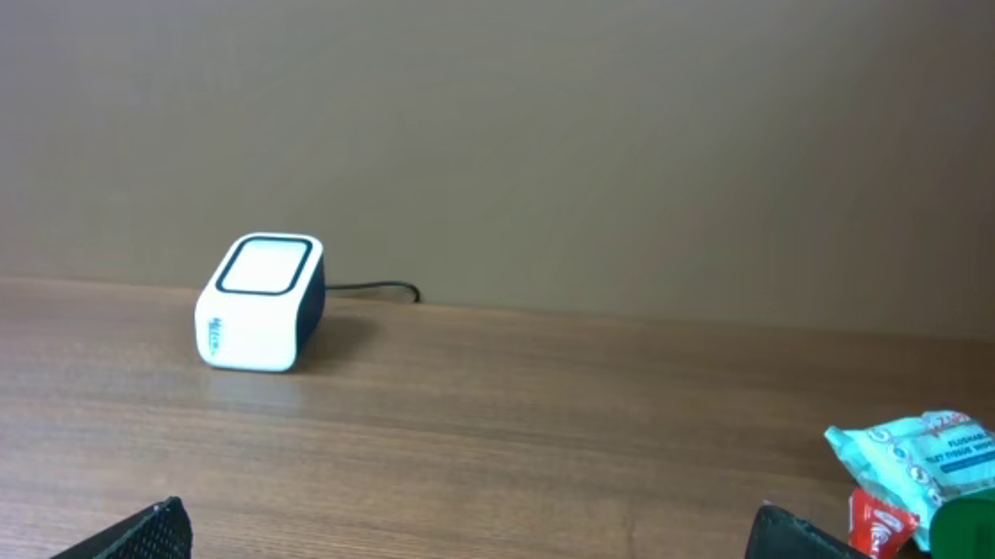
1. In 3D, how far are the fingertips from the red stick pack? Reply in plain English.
34.1 centimetres away.
